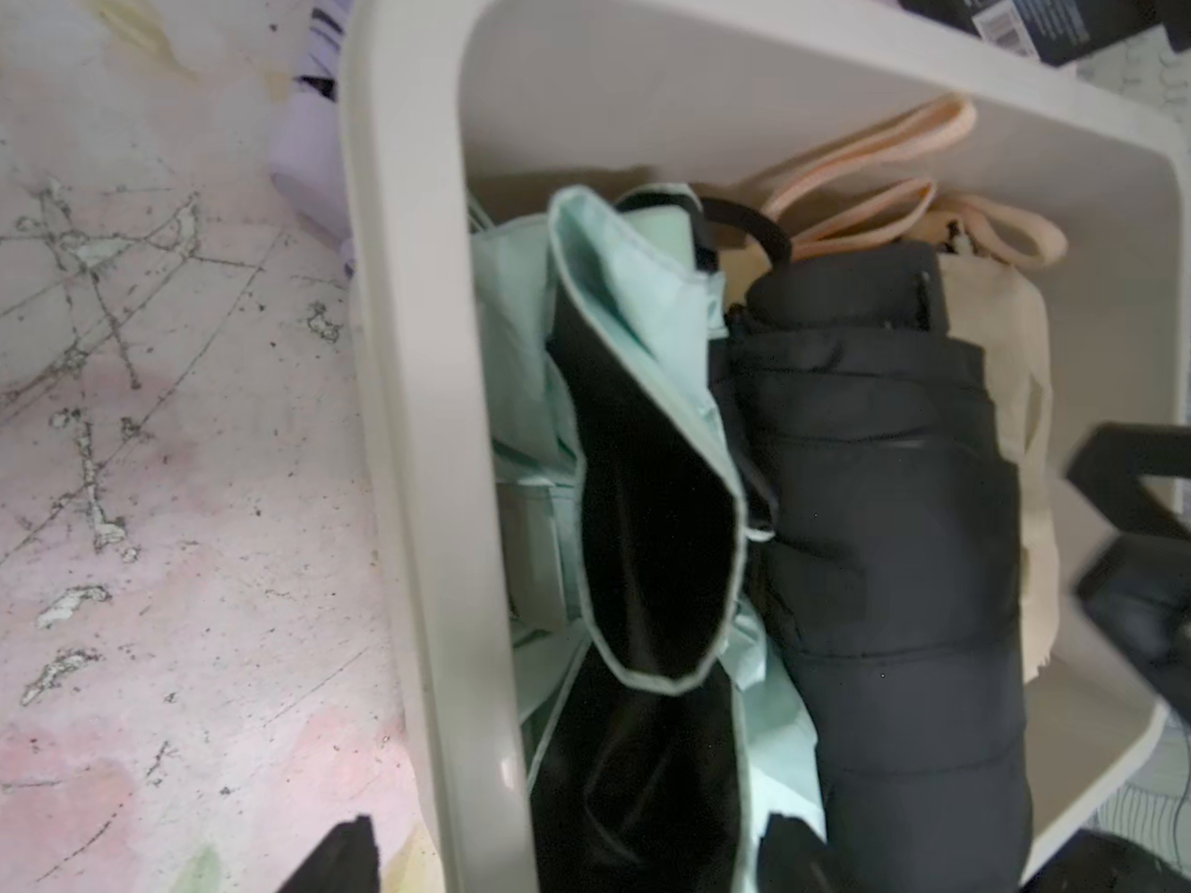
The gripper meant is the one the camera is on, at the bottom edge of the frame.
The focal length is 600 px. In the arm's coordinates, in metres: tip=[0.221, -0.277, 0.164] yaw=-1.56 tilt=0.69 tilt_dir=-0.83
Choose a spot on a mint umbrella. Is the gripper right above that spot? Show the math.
Mint umbrella: pixel (661, 298)
Where the gripper would land: (359, 651)
Error right in the picture ≈ 0.012 m
Error up in the picture ≈ 0.081 m
Picture right, in the arm's axes = (cos(yaw), sin(yaw)) = (cos(-1.56), sin(-1.56)) = (0.011, -1.000)
Picture up, in the arm's axes = (-sin(yaw), cos(yaw)) = (1.000, 0.011)
Move = error right × picture right + error up × picture up = 0.012 × (0.011, -1.000) + 0.081 × (1.000, 0.011) = (0.081, -0.011) m
New position = tip + move = (0.221, -0.277) + (0.081, -0.011) = (0.302, -0.288) m
Distance to move = √(0.081² + (-0.011)²) = 0.082 m
Lined up (within 0.02 m)? 0.082 ≥ 0.02, so no
